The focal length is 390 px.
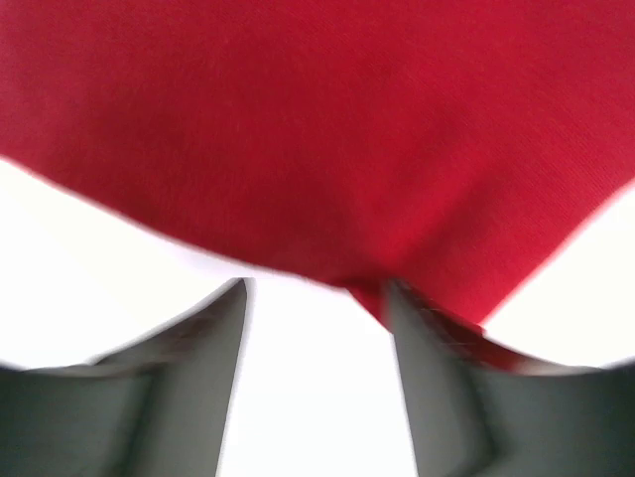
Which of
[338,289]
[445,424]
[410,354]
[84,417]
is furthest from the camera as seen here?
[338,289]

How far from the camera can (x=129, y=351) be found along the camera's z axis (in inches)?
3.16

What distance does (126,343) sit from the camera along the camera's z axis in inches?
7.83

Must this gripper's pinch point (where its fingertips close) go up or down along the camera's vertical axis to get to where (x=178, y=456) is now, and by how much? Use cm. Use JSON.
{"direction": "down", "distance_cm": 2.6}

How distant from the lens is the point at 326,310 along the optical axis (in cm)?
18.3

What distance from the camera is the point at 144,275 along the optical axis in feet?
0.586

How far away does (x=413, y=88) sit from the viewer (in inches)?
5.21

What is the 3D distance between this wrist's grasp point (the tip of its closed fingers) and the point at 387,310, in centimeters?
3.0

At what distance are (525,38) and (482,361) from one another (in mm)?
108

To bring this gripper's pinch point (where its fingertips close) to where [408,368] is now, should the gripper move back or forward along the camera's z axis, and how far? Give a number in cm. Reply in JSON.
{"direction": "back", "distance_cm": 3.3}

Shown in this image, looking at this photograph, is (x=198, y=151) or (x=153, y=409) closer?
(x=153, y=409)

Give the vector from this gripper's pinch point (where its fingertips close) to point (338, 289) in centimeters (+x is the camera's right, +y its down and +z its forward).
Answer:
(1.0, 0.4, 2.6)

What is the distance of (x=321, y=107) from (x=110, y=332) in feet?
0.508

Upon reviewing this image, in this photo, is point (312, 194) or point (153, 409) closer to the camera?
point (153, 409)

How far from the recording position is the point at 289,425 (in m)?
0.219

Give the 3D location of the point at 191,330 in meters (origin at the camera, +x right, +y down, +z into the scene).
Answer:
(-0.031, 0.021, 0.094)

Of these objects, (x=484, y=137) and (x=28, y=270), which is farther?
(x=28, y=270)

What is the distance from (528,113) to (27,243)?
21.6cm

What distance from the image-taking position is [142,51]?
0.129m

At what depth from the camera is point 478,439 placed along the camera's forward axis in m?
0.066

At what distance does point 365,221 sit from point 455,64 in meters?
0.064

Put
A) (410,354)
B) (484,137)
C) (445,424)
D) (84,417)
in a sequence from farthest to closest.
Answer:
1. (484,137)
2. (410,354)
3. (445,424)
4. (84,417)

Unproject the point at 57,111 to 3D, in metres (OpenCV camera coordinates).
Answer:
(-0.094, -0.046, 0.137)

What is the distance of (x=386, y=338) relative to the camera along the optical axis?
0.188m

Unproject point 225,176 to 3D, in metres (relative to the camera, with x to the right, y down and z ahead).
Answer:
(-0.037, -0.025, 0.151)

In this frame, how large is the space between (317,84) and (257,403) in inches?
6.58

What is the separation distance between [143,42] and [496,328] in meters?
0.186
